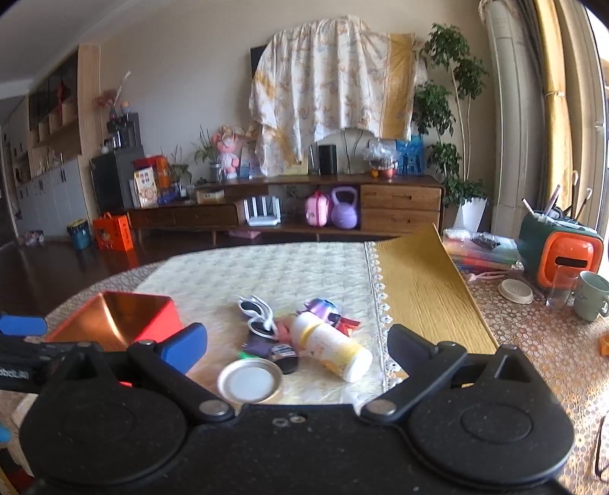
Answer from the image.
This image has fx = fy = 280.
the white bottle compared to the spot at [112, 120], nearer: white bottle
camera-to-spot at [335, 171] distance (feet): 6.2
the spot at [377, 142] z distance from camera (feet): 5.8
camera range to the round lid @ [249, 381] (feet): 1.0
